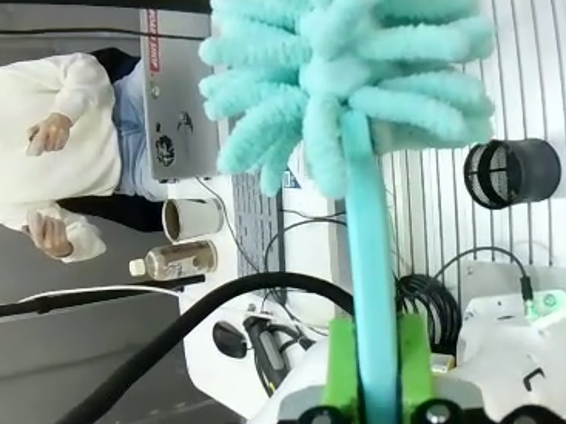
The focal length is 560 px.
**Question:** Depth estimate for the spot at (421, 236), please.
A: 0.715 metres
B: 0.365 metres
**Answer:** A

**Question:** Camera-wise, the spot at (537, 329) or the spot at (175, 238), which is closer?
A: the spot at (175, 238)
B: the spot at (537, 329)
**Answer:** B

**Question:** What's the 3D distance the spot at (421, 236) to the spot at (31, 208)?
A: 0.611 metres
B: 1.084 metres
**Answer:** B

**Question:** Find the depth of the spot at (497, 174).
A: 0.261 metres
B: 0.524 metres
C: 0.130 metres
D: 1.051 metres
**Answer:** B

